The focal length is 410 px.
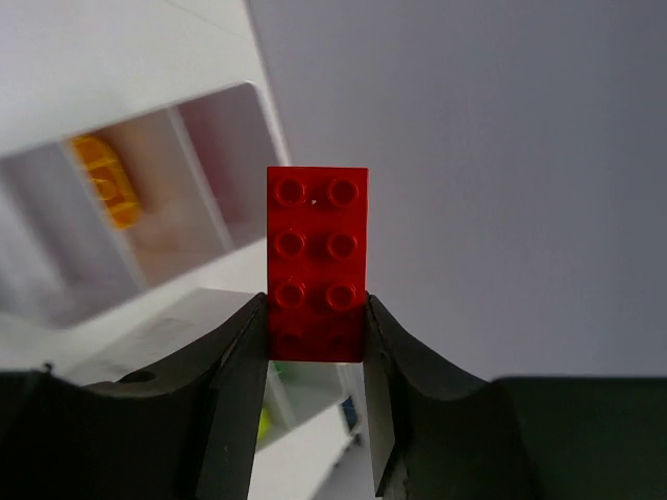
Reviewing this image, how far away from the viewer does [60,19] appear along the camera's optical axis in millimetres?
275

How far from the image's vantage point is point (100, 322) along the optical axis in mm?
306

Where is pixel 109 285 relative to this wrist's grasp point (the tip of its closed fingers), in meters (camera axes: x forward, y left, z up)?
(0.079, 0.120, 0.000)

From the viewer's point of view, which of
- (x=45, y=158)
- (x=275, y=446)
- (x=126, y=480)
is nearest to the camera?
(x=126, y=480)

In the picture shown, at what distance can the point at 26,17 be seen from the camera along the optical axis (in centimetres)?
25.9

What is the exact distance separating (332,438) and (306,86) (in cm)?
45.9

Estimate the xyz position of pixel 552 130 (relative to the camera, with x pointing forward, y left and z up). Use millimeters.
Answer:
(298, -161, 92)

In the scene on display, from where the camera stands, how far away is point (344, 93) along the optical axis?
0.374 meters

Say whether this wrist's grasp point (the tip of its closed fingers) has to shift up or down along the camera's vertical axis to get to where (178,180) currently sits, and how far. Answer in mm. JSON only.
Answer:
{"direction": "up", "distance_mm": 60}

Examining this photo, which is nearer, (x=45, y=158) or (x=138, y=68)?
(x=45, y=158)

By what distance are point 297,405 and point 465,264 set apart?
20.1 centimetres

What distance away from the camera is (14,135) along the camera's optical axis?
0.256 meters

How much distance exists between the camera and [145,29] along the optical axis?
32.2 cm

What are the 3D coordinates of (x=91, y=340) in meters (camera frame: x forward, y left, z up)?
(0.300, 0.180, -0.062)

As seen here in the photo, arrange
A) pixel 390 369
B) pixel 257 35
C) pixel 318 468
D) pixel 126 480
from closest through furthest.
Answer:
1. pixel 126 480
2. pixel 390 369
3. pixel 257 35
4. pixel 318 468

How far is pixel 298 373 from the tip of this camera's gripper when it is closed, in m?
0.207

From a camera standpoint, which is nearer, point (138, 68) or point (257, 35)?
point (138, 68)

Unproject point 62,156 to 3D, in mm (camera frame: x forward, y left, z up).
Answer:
(199, 134, 49)

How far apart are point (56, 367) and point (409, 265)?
315mm

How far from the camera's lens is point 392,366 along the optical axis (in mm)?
82

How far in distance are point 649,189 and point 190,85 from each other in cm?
37.1

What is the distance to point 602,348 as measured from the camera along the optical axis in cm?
35.4

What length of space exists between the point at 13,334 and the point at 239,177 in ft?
0.586

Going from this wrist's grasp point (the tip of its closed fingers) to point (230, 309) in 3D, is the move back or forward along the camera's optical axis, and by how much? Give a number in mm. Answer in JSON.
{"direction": "forward", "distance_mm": 148}

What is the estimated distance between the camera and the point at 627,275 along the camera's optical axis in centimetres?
31.6

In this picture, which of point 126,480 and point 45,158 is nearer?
point 126,480

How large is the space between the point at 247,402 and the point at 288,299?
0.122 ft
